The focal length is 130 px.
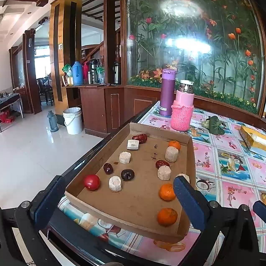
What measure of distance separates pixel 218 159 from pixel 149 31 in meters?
1.525

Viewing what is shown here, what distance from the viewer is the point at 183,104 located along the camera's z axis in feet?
1.379

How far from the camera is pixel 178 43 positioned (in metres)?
1.128

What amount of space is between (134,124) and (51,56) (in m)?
2.271

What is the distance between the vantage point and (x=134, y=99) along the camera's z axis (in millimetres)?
1558

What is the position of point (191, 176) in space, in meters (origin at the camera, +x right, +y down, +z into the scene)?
(0.124, 0.090, 0.240)

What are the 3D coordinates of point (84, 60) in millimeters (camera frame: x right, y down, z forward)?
(-778, -1228, 1791)

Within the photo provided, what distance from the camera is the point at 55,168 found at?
3.975 feet

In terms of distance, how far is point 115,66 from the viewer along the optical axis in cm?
152.8

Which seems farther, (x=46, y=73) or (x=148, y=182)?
(x=46, y=73)

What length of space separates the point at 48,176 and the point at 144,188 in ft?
4.270

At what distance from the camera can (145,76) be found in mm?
1445

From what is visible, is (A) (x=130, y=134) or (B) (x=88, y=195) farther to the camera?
(A) (x=130, y=134)

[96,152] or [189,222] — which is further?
[96,152]

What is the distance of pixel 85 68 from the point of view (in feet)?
5.569

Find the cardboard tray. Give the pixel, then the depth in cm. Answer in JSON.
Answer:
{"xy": [99, 157], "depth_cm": 27.7}

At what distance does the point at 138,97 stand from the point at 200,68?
84.7cm

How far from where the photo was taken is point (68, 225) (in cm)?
14.7
